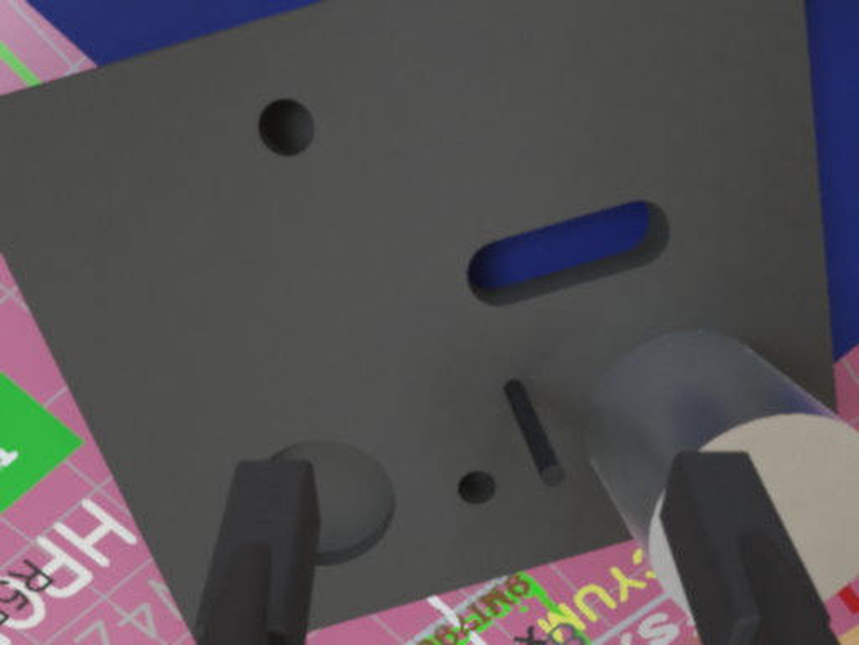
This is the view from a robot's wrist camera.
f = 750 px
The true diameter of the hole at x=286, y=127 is 12 millimetres.
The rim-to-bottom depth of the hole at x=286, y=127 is 10 millimetres.
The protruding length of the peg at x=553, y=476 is 40 millimetres.
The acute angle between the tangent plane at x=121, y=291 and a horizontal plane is 0 degrees.
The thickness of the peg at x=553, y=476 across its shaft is 5 millimetres.
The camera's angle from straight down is 21 degrees.
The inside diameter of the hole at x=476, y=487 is 10 millimetres.
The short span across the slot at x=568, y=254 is 16 millimetres.
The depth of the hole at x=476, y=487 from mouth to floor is 9 millimetres.
